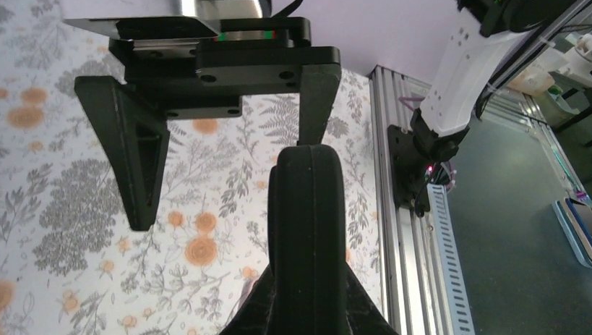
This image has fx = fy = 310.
In terms of depth, which comes first from the camera: the point at x=133, y=81 or the point at x=2, y=118? Tell me briefly. The point at x=133, y=81, by the look of it.
Estimate how far from the lens the point at x=69, y=77 is. Answer in a sentence. The camera is 49 cm from the point at x=69, y=77.
how far away is the point at x=332, y=236 from the camera in this shot
Answer in a sentence. Its depth is about 6 cm.
Identify the one closer to the camera: the point at x=572, y=184 or the point at x=387, y=303. Tell me briefly. Looks like the point at x=387, y=303.
Distance of the point at x=207, y=253 from the lens? Tell me briefly. Looks like 41 cm.
Please estimate how far the point at x=69, y=77 lies from the point at x=332, y=236. Answer in a sentence. My estimate is 58 cm.
